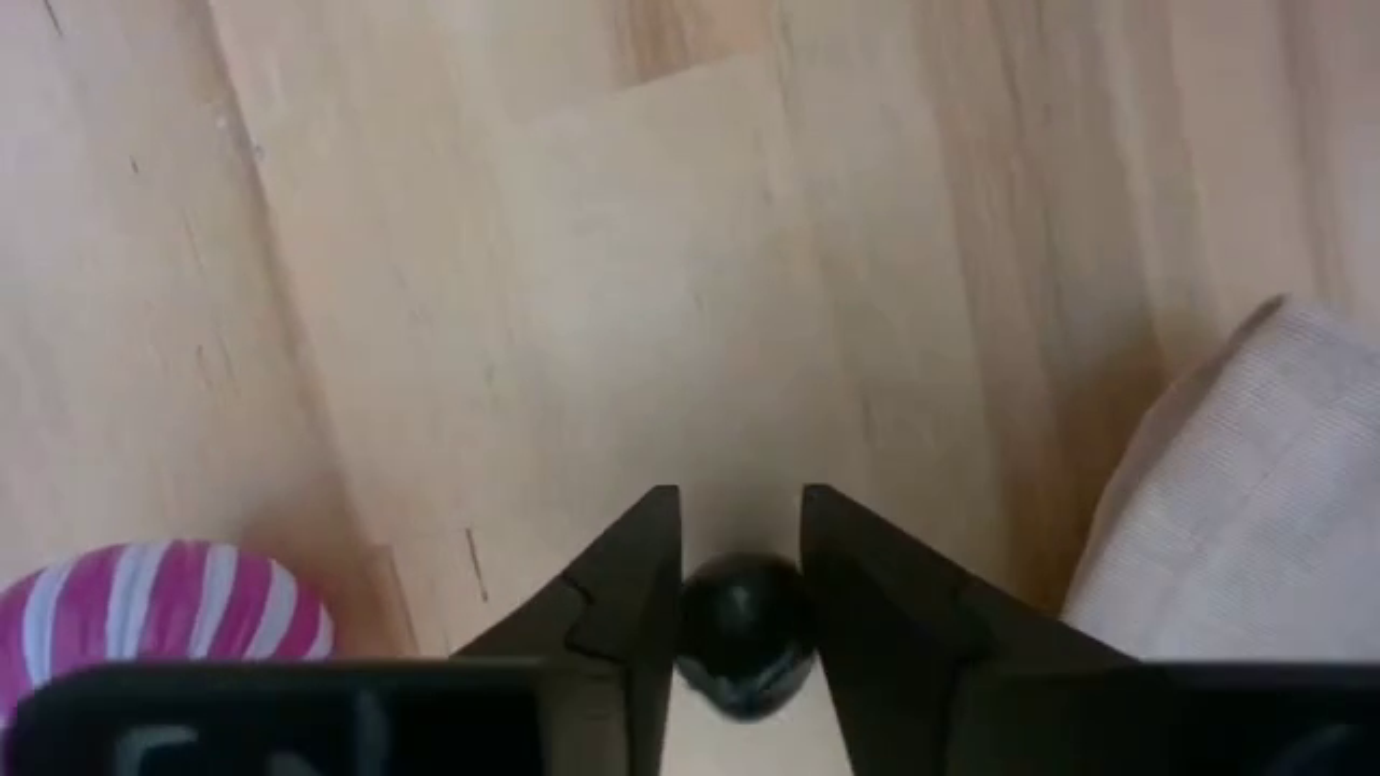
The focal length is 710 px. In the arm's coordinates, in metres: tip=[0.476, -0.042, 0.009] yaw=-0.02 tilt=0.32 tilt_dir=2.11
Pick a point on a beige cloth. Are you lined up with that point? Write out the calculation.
Beige cloth: at (1230, 496)
Where the gripper would land: (756, 497)
Gap right in the image ~ 0.063 m
Gap up in the image ~ 0.006 m
Image right, in the arm's axes = (cos(yaw), sin(yaw)) = (cos(-0.02), sin(-0.02)) = (1.000, -0.020)
Image up, in the arm's axes = (-sin(yaw), cos(yaw)) = (0.020, 1.000)
Move = gap right * image right + gap up * image up = 0.063 * (1.000, -0.020) + 0.006 * (0.020, 1.000) = (0.063, 0.005) m
Goal = tip + move = (0.476, -0.042) + (0.063, 0.005) = (0.539, -0.037) m
Distance to move = sqrt(0.063**2 + 0.005**2) = 0.063 m
Lined up (within 0.02 m)? 0.063 >= 0.02, so no
